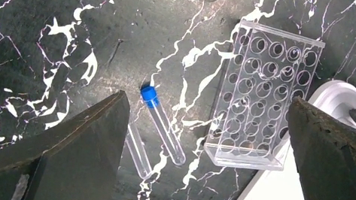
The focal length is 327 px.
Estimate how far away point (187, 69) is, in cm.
30.1
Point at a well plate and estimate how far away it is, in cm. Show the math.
Position in the image: (266, 94)
Endpoints: (240, 167), (282, 30)
Size in pixels = √((282 - 240)² + (167 - 30)²) = 143 px
Physical size ≈ 13.9 cm
Distance = focal length · physical size / size in pixels = 327 · 13.9 / 143 = 31.8 cm
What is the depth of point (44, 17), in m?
0.255
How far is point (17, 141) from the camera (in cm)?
26.9
